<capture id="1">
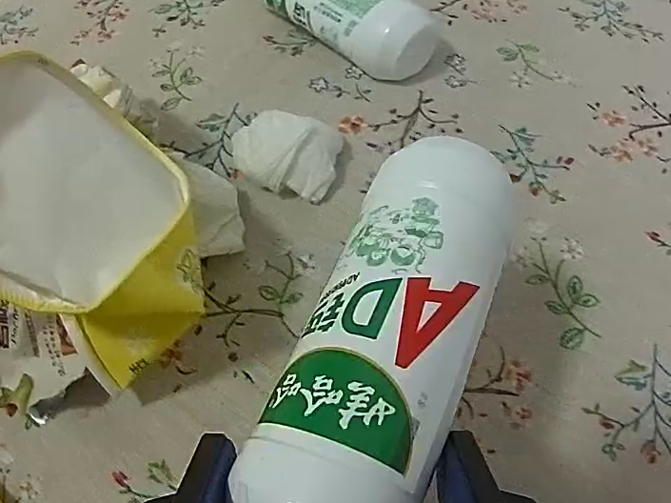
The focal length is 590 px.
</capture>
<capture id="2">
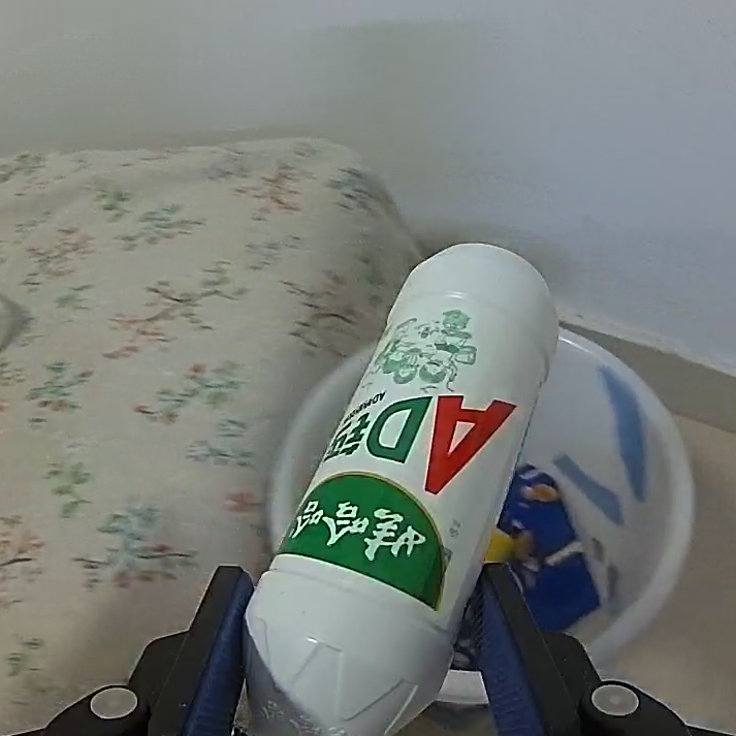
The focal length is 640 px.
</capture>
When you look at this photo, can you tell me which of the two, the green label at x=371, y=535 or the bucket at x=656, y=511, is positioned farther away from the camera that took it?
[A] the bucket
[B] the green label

A

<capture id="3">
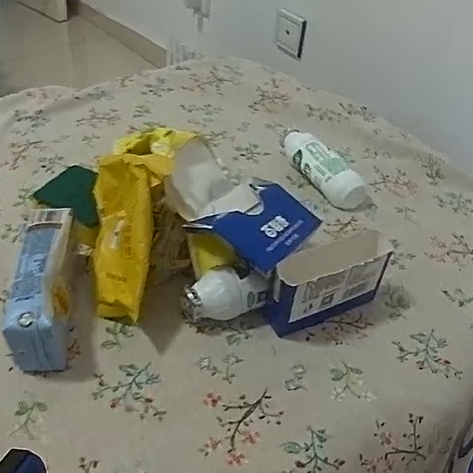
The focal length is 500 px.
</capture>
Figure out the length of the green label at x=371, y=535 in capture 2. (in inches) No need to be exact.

1 inch

